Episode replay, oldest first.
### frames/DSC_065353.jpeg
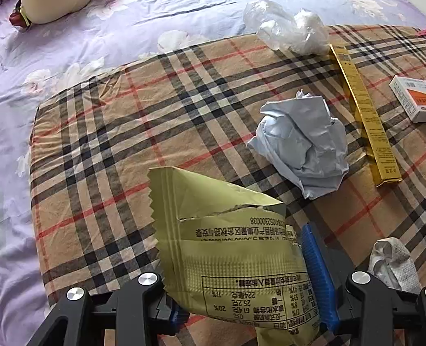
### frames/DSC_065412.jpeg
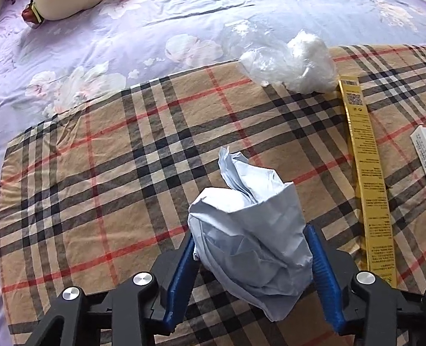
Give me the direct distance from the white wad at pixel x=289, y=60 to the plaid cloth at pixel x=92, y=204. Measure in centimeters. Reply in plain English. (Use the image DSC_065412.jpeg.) The distance is about 15.7 centimetres.
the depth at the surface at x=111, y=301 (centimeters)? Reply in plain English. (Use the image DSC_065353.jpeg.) That's 7.5 centimetres.
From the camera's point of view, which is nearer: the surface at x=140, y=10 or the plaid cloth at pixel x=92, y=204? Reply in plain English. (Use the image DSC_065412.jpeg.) The plaid cloth at pixel x=92, y=204.
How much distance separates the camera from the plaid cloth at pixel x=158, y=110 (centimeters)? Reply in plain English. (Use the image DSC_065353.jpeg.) 18.8 centimetres.
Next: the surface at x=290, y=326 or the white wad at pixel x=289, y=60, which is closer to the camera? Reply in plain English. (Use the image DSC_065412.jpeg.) The nearer one is the surface at x=290, y=326.
